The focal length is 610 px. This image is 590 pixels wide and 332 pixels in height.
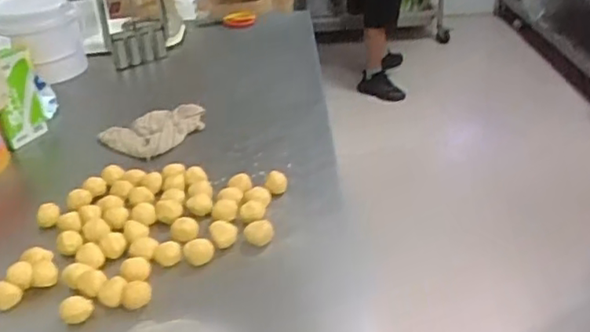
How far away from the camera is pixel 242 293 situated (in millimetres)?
880

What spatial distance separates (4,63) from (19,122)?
128 millimetres

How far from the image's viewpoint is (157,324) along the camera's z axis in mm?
745

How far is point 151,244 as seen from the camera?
945 mm

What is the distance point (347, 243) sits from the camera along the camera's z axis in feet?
3.531

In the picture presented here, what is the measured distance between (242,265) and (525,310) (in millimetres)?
813

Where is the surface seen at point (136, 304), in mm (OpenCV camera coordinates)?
(-230, 201, 888)

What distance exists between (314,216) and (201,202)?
0.215m

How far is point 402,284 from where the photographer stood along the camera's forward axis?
1319mm

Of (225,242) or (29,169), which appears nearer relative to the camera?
(225,242)

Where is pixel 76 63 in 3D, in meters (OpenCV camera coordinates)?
(-0.635, -0.300, 1.775)

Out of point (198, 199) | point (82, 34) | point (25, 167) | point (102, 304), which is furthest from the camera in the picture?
point (82, 34)

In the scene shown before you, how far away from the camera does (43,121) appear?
136.4 centimetres

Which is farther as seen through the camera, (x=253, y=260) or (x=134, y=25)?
(x=134, y=25)

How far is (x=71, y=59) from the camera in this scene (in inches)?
68.41

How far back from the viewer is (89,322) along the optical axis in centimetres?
85.5

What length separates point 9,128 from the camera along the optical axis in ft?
4.197

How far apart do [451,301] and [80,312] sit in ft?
2.819

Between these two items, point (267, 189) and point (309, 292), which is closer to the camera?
point (309, 292)

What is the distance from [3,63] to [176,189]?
1.594ft

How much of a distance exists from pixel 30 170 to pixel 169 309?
697 mm

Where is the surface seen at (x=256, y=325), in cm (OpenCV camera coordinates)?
(-5.5, 22.6, 86.5)

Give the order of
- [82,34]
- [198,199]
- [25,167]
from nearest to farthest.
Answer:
[198,199] → [25,167] → [82,34]
